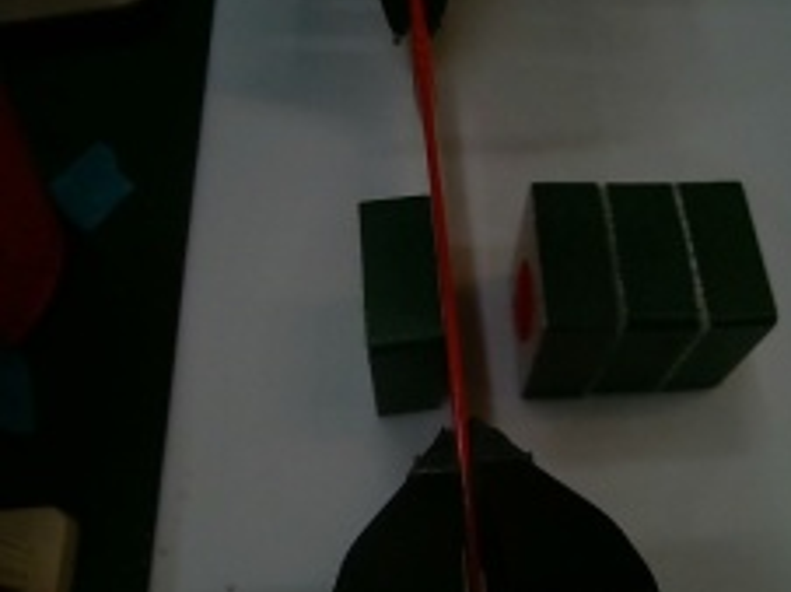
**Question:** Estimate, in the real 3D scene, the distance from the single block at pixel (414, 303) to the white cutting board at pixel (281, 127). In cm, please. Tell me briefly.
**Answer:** roughly 10.7 centimetres

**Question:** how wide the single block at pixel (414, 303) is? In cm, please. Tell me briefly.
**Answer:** Somewhere near 1.9 centimetres.

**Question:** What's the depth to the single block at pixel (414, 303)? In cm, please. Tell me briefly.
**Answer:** Approximately 14.6 centimetres.

